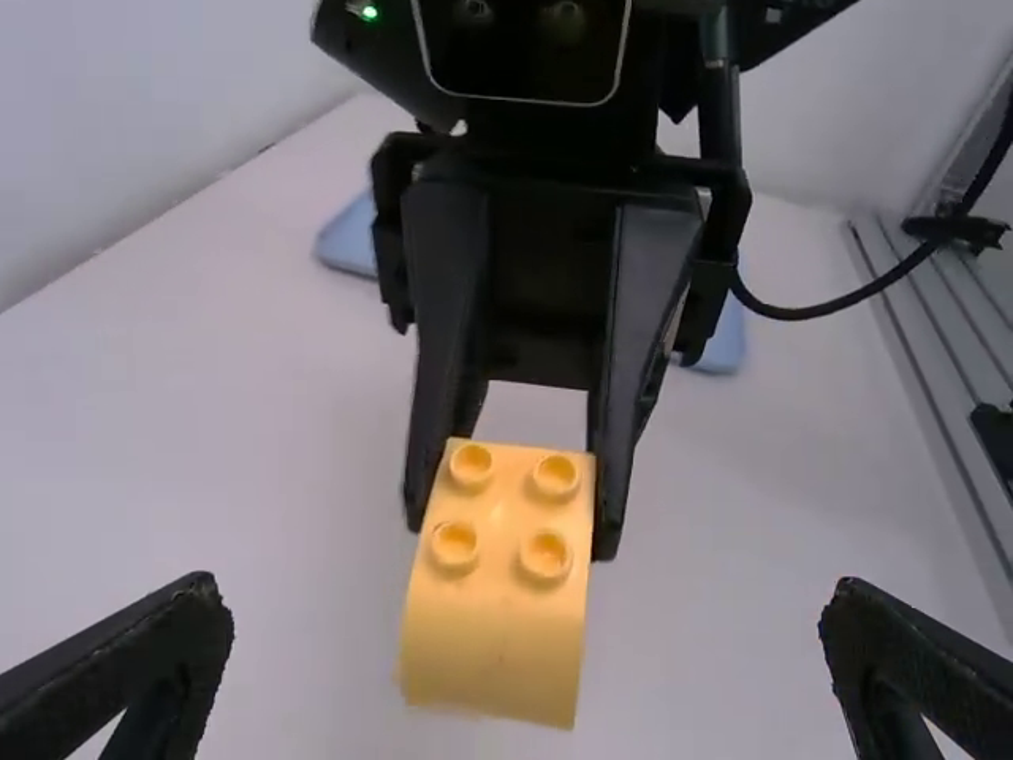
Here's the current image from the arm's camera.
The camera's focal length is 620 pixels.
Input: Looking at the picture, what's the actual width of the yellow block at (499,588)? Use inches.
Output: 1.2 in
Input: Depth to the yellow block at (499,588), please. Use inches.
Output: 4.1 in
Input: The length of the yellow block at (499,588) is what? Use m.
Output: 0.047 m
